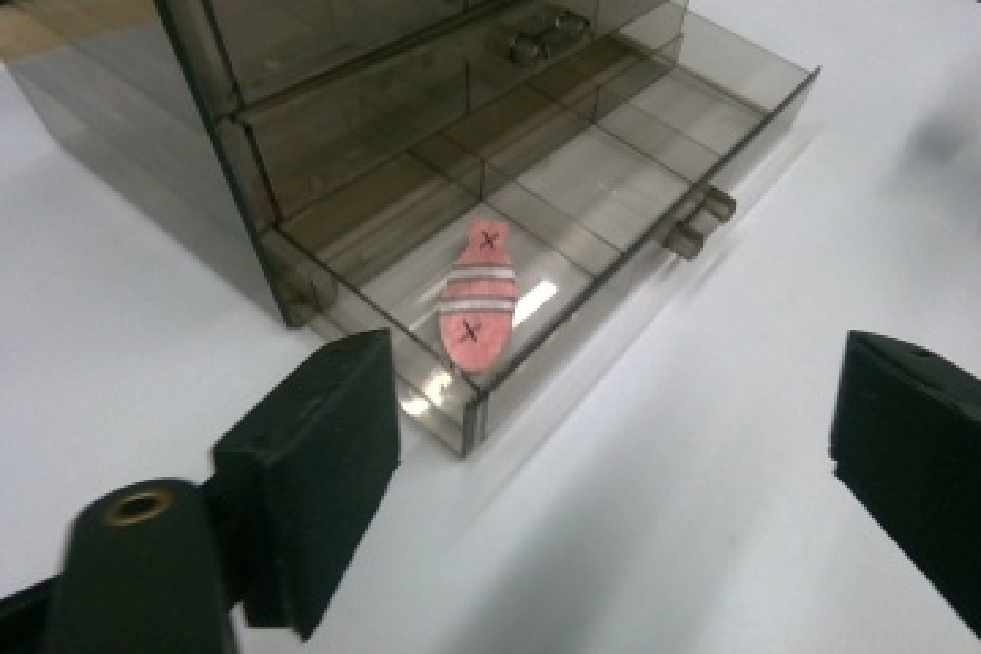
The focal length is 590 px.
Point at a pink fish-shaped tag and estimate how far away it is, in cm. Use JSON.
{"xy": [478, 298], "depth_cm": 18.7}
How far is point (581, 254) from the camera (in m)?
0.209
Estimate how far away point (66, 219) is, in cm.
19.3
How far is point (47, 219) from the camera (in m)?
0.192
